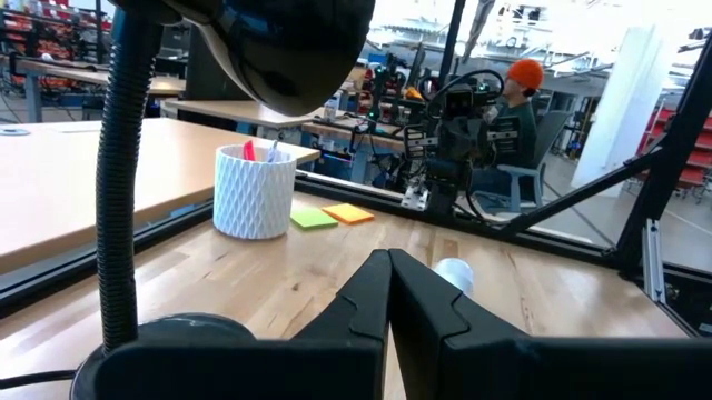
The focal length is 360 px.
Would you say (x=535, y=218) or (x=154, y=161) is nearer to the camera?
(x=535, y=218)

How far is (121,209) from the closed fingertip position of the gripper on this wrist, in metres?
0.189

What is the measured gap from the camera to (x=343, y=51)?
0.214 m

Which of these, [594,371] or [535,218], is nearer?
[594,371]

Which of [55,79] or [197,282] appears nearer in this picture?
[197,282]

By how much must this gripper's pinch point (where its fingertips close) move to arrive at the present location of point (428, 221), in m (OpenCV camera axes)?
(0.137, 0.019, 0.647)

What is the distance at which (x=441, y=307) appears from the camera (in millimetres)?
69

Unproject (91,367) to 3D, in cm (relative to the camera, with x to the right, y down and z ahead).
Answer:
(-18.6, 11.4, 24.8)

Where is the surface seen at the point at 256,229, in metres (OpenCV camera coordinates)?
(-0.150, 0.038, 0.530)

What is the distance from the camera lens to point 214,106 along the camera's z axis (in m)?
2.447

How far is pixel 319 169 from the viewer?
2.616 m

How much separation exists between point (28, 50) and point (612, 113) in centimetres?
589.2

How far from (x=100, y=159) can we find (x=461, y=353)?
22.8 centimetres

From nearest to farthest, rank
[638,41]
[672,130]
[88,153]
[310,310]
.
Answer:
[310,310]
[672,130]
[88,153]
[638,41]

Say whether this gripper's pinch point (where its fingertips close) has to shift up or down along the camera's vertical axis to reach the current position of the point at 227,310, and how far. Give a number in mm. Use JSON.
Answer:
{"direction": "down", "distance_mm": 94}

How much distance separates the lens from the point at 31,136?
3.138ft

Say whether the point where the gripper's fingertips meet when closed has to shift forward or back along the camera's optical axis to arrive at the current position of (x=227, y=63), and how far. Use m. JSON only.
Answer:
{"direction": "forward", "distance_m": 0.107}

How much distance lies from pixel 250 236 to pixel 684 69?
577.6 centimetres

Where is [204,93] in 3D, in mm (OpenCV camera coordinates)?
(-1106, -786, 2574)

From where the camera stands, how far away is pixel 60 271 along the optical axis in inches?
14.54

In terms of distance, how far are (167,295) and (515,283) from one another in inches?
18.91

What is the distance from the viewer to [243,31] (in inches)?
7.93

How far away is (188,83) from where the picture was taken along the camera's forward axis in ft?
7.921

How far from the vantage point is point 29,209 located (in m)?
0.561

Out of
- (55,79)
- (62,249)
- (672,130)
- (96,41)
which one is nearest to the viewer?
(62,249)

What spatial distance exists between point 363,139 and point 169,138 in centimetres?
127.7

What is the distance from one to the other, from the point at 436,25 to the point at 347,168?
9.082ft
